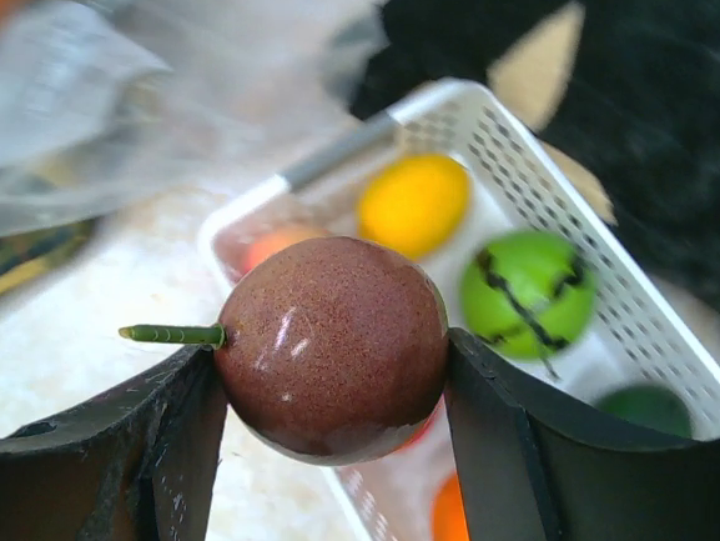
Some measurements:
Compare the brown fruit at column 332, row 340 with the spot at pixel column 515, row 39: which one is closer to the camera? the brown fruit at column 332, row 340
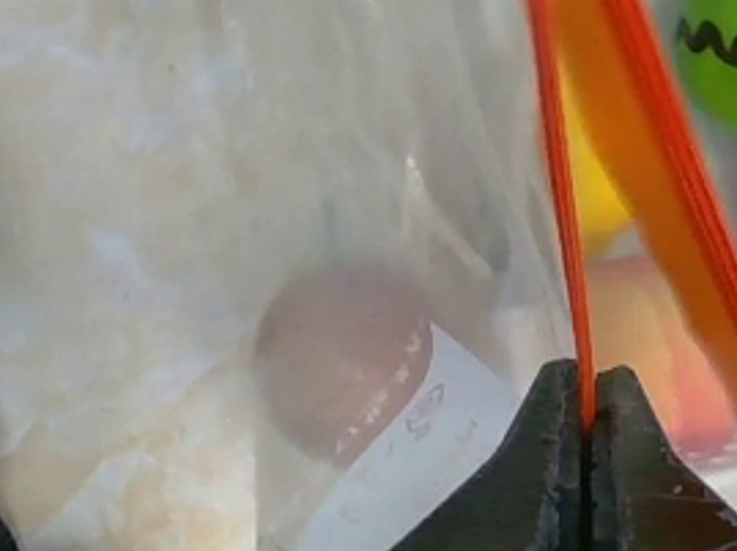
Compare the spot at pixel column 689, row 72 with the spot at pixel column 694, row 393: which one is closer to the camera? the spot at pixel column 694, row 393
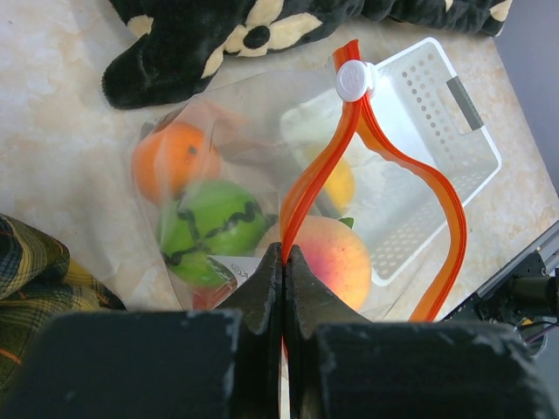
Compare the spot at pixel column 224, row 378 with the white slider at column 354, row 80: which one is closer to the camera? the spot at pixel column 224, row 378
